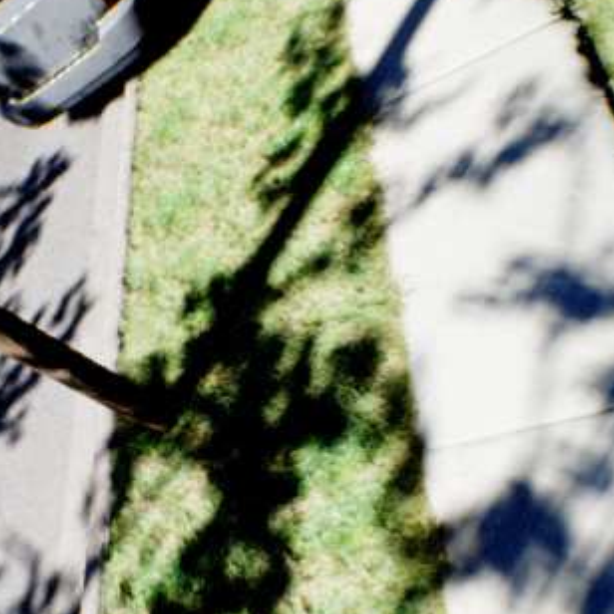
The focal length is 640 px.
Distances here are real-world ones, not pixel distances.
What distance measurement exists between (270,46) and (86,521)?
3715 mm

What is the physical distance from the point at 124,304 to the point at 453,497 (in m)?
2.72

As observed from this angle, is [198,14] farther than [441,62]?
Yes

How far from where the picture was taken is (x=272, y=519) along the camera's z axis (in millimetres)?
3129

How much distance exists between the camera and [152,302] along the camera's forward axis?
4.36 m

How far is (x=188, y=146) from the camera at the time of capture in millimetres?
5024

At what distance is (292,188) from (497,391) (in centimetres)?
194

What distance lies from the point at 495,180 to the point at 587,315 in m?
0.92

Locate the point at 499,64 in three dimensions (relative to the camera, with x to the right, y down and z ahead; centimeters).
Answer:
(102, -130, 392)

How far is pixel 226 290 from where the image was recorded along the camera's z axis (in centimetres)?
407

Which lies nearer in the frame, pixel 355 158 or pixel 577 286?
pixel 577 286

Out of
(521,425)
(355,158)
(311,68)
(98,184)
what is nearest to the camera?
(521,425)

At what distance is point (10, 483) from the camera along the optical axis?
14.2ft

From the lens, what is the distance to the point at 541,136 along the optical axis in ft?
11.6

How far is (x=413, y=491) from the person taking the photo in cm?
289

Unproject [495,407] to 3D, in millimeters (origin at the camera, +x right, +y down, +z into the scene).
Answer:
(808, 465, 2935)

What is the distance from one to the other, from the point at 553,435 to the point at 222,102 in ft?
11.6

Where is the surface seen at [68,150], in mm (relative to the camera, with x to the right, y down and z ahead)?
(-2364, -1509, 6211)

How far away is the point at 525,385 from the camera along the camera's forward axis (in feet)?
9.60

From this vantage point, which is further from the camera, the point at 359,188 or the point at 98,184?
the point at 98,184

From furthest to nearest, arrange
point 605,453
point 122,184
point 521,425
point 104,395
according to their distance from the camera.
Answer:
1. point 122,184
2. point 104,395
3. point 521,425
4. point 605,453

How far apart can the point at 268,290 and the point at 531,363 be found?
1.58 meters

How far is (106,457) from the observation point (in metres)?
3.86
